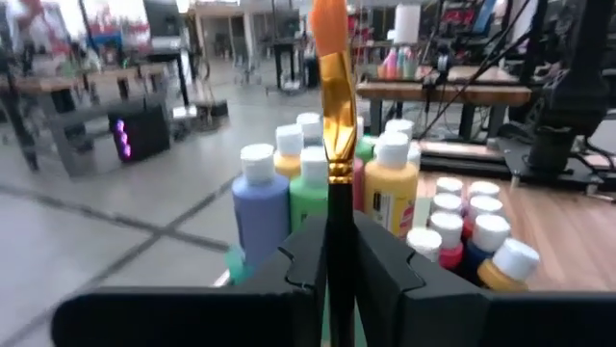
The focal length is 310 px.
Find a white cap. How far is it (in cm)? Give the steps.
Position in the image: (516, 258)
Edge pixels: (504, 274), (527, 245)
Apparent size = √((527 − 504)² + (274 − 245)²) = 37 px
Real size ≈ 2.9 cm
Depth = focal length × real size / apparent size = 310 × 2.9 / 37 = 24.3 cm
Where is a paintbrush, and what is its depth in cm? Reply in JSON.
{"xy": [328, 15], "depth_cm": 8.7}
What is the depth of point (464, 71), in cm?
173.2
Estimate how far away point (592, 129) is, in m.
0.487
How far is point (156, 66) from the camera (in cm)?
315.8
